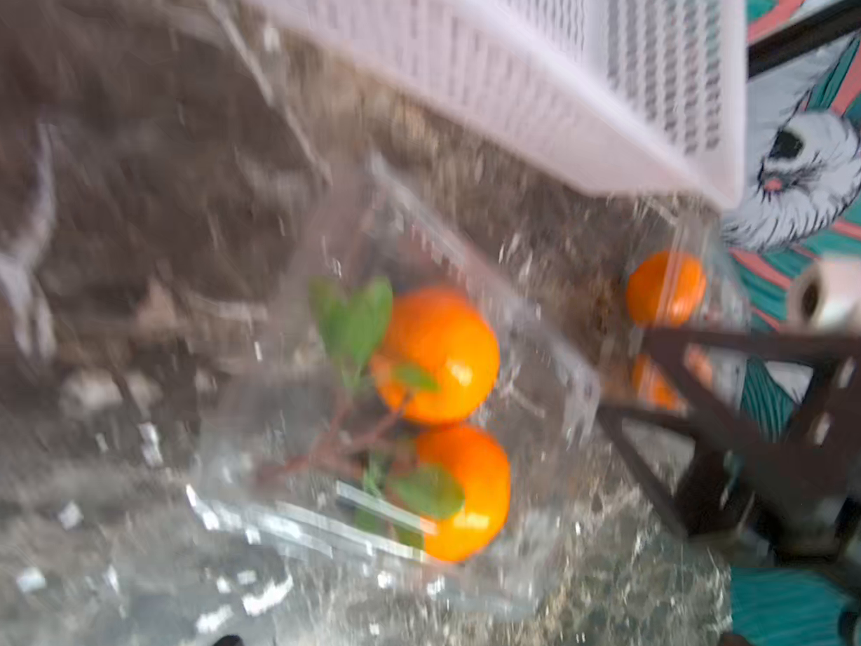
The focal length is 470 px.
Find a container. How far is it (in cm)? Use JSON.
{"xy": [307, 443], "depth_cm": 21.3}
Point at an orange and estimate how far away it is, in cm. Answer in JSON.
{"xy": [648, 279], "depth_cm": 38.5}
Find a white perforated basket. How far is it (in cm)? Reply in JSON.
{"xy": [629, 130], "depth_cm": 24.0}
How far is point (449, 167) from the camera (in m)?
0.275
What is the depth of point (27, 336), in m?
0.150
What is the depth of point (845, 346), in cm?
15.0
